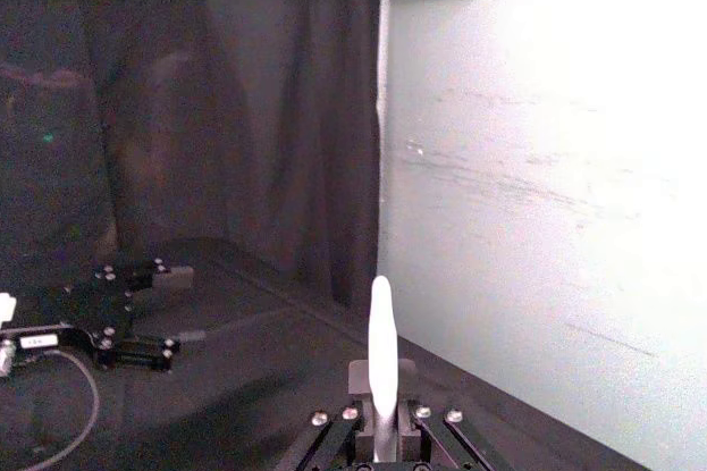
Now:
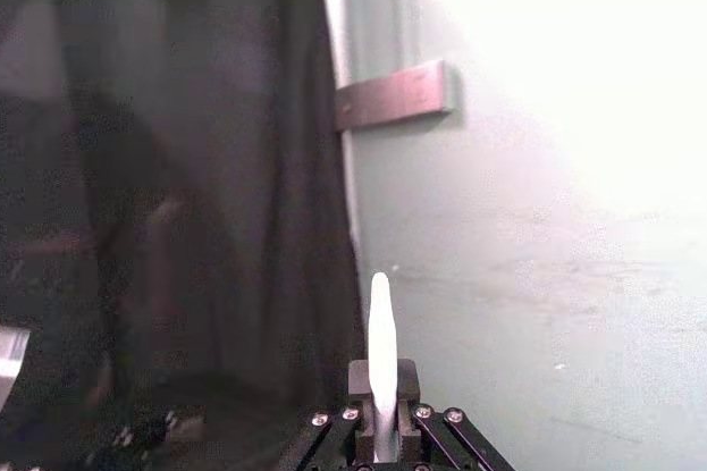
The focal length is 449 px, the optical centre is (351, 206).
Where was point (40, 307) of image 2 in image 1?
[37, 144]
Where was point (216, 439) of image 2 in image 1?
[213, 296]
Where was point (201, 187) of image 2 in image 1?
[214, 35]
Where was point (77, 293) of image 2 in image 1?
[77, 135]
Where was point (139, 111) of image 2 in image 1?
out of view
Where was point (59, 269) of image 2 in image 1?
[56, 106]
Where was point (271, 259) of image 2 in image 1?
[287, 126]
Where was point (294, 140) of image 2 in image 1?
out of view
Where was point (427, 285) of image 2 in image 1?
[451, 172]
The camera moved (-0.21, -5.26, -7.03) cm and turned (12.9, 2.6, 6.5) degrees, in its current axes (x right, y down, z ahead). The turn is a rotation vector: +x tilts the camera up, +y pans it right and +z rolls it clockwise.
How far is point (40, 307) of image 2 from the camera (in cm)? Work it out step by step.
In image 1: (37, 144)
Lens distortion: small
Without the rotation = (37, 144) rotated by (-12.9, -2.6, -6.5) degrees = (5, 284)
Parallax in x = 5 − 40 = -35 px
Pixels from centre = 5 − 351 = -346 px
Depth = (focal length × move right − pixels from centre × move ahead) ÷ parallax = (449 × (-0.21) − (-346) × (-7.03)) ÷ (-35) = (-94.29 − 2432.38) ÷ (-35) = -2526.67 ÷ (-35) = 72.2 cm
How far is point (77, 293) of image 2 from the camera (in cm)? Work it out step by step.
In image 1: (77, 135)
Lens distortion: small
Without the rotation = (77, 135) rotated by (-12.9, -2.6, -6.5) degrees = (48, 269)
Parallax in x = 48 − 77 = -29 px
Pixels from centre = 48 − 351 = -303 px
Depth = (focal length × move right − pixels from centre × move ahead) ÷ parallax = (449 × (-0.21) − (-303) × (-7.03)) ÷ (-29) = (-94.29 − 2130.09) ÷ (-29) = -2224.38 ÷ (-29) = 76.7 cm
